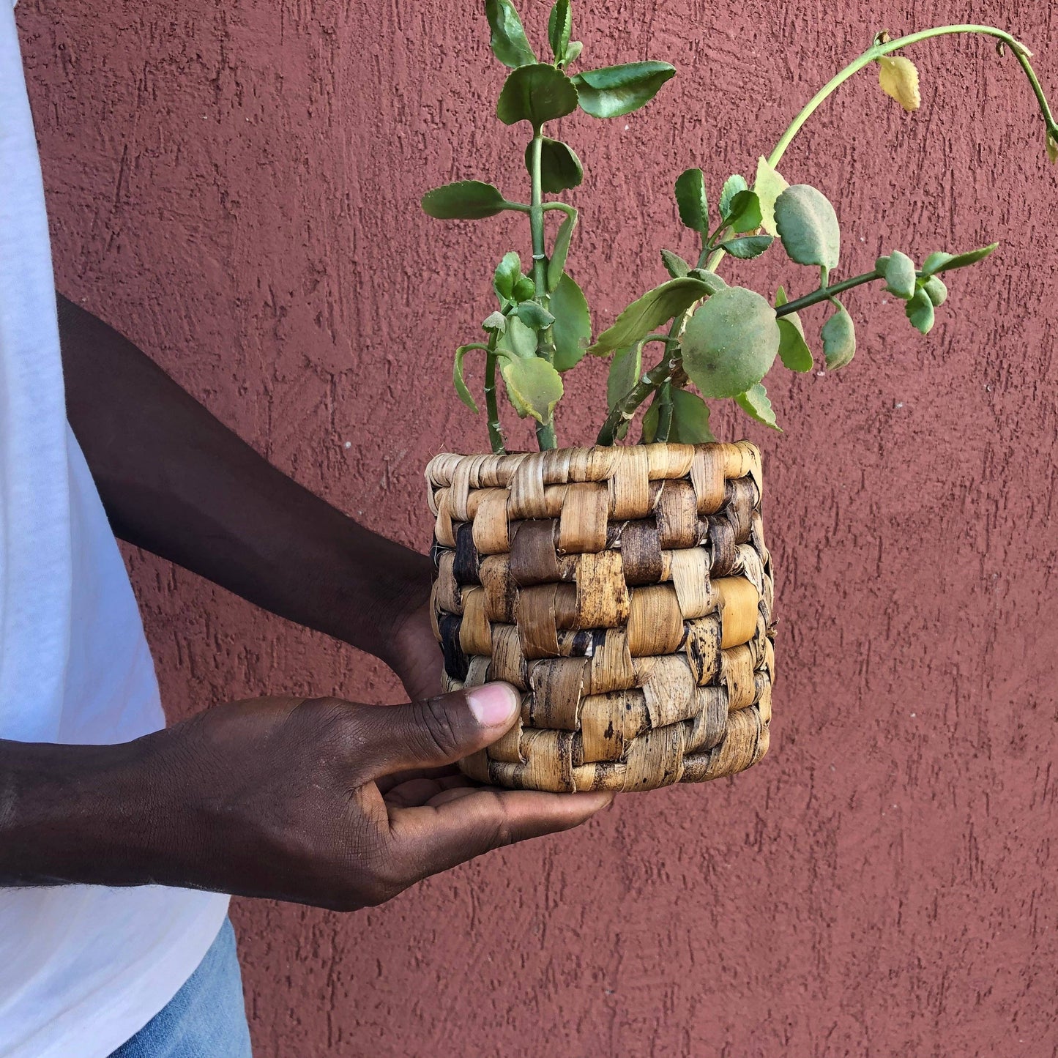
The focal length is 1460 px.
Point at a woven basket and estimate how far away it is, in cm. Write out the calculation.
Position in the image: (611, 610)
Endpoints: (509, 457), (718, 775)
Apparent span = √((718 − 509)² + (775 − 457)²) = 381 px
True span ≈ 14.8 cm
Distance = focal length × true span ÷ apparent span = 1460 × 14.8 ÷ 381 = 56.7 cm
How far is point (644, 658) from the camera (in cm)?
56.8
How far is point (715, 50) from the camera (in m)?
0.830
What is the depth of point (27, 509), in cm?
62.5
